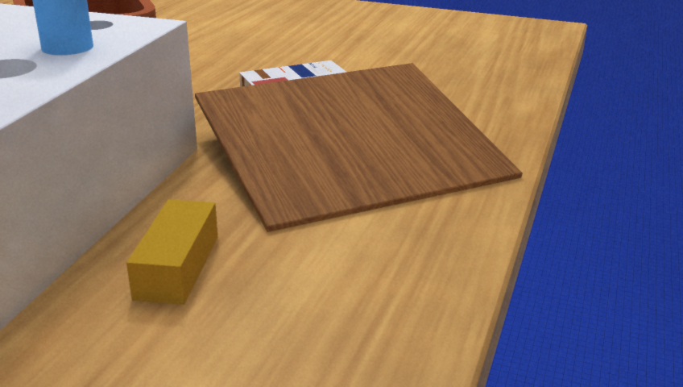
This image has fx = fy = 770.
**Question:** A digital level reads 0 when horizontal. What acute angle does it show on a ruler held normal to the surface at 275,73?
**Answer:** 90°

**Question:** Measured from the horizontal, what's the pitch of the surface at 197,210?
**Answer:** 0°

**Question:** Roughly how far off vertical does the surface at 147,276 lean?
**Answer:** 0°

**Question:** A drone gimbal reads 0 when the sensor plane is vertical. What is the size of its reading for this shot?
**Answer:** 28°

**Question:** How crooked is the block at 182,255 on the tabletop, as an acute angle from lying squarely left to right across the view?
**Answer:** 83°

